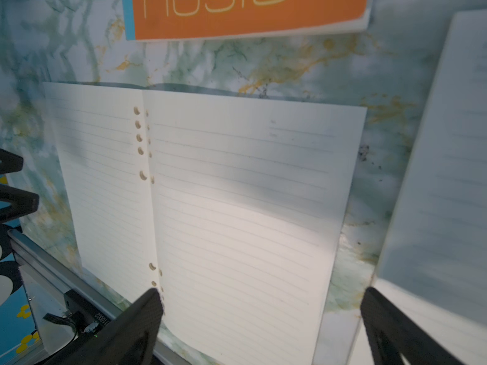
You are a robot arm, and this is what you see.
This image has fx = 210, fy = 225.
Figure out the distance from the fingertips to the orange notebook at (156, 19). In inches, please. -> Looks like 6.4 inches.
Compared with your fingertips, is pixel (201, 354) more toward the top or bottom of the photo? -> Pixel (201, 354) is nearer the bottom of the photo than the fingertips.
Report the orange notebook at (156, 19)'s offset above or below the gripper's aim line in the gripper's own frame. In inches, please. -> Shift 4.5 inches up.
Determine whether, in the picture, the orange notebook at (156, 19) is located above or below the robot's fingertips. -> In the picture, the orange notebook at (156, 19) is above the robot's fingertips.
